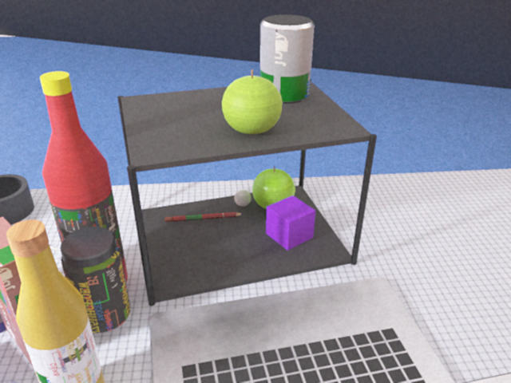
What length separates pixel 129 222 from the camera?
31.52 inches

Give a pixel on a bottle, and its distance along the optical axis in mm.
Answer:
(75, 167), 550 mm

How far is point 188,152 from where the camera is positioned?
561 millimetres

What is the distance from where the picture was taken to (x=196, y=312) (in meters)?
0.615

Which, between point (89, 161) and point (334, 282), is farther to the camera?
point (334, 282)

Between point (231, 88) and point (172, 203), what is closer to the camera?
point (231, 88)

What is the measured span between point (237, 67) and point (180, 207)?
331.2 cm

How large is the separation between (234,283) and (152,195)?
284mm

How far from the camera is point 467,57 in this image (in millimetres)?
3550

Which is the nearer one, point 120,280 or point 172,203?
point 120,280

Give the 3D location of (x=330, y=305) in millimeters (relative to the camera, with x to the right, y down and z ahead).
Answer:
(99, 150, 627)

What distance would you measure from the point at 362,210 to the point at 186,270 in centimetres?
26.6

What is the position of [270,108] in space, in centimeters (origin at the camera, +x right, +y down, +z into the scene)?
(1.8, -9.9, 56.5)

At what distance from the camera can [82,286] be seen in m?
0.551

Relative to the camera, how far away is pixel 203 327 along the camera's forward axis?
594 millimetres

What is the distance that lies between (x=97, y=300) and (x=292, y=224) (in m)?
0.293

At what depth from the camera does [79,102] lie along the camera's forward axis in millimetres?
3290

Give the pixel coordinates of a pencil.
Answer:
(202, 216)

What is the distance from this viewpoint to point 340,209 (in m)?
0.837
